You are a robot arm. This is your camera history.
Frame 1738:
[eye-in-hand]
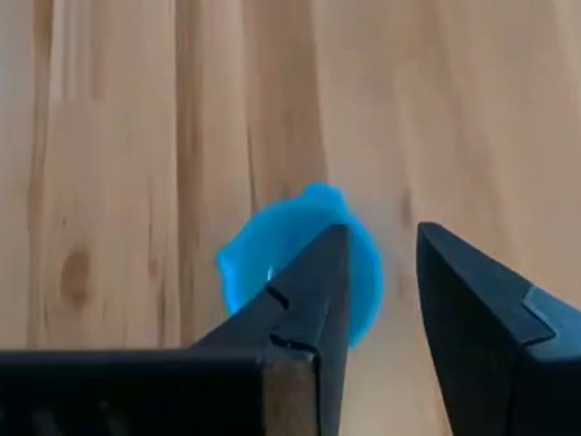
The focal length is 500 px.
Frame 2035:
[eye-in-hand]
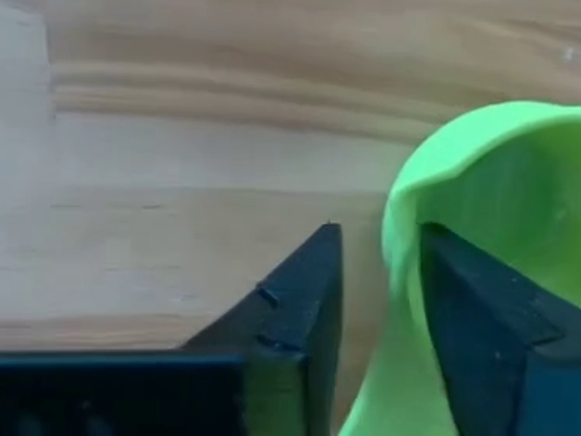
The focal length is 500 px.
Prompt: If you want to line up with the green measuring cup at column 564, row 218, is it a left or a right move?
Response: right

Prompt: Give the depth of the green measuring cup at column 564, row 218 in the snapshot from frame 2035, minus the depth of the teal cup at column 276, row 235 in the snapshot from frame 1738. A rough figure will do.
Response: -12 cm

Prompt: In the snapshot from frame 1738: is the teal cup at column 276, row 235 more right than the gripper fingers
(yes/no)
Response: no

